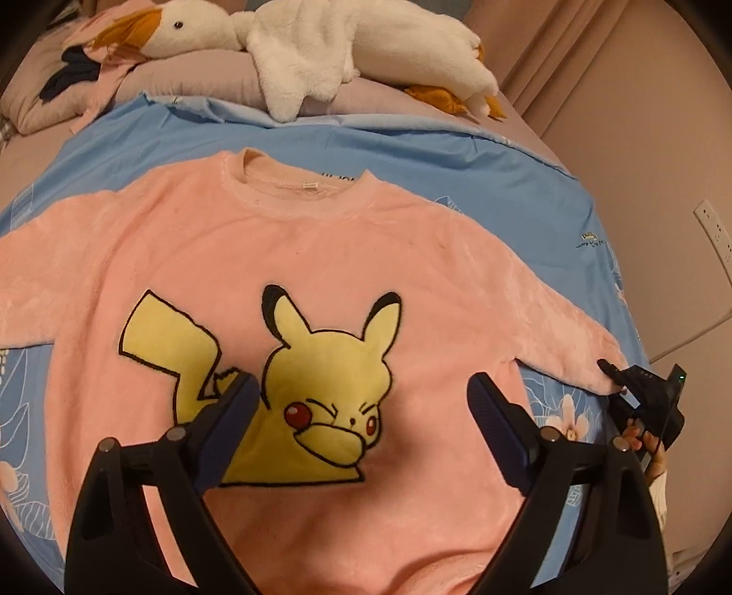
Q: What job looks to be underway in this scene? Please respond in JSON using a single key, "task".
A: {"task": "handling a pink sweater laid out on a bed, possibly to fold it"}
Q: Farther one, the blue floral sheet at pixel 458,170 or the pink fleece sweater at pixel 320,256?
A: the blue floral sheet
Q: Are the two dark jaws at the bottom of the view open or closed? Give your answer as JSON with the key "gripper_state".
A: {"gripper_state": "open"}
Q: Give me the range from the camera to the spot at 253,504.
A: around 11.4 cm
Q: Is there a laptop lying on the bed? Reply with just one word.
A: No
